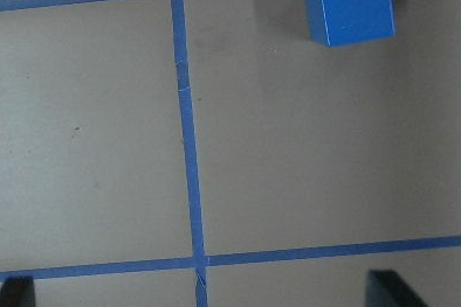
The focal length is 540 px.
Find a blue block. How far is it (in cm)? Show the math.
Pixel: (348, 7)
Edges: (307, 15), (391, 1)
Size in the image = sqrt((391 - 307)^2 + (15 - 1)^2) = 85 px
Real size: about 6.3 cm
Depth = focal length * real size / size in the image = 540 * 6.3 / 85 = 40.0 cm
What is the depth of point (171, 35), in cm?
44.4
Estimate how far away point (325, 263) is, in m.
0.473
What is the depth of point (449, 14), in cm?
43.4
